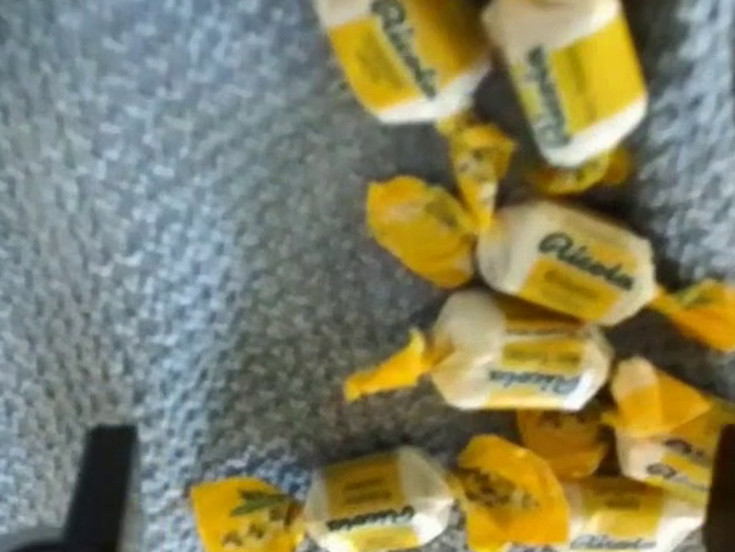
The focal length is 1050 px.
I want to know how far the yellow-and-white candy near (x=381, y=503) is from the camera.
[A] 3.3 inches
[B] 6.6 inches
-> B
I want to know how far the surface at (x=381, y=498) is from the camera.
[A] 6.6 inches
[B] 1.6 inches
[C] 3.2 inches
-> A
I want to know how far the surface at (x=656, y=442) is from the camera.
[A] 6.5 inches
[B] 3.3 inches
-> A
